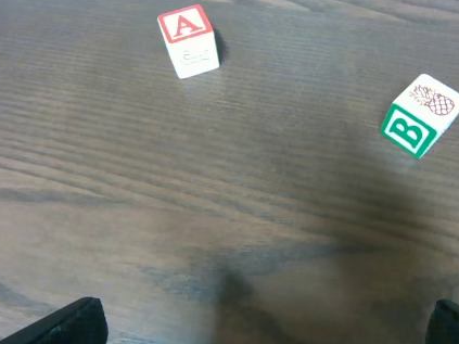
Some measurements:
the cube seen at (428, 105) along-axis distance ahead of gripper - 0.123 m.
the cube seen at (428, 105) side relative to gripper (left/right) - Right.
